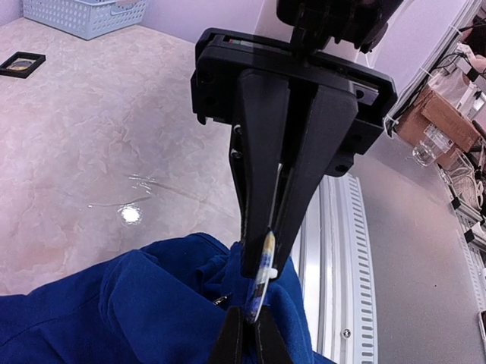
Do we move right or left to line up with the garment at pixel 140,306? Format: JSON
=> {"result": "left"}
How far ahead along the tool axis is the garment at pixel 140,306 from the TCP (centimeters)? Format: JSON
=> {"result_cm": 1.8}
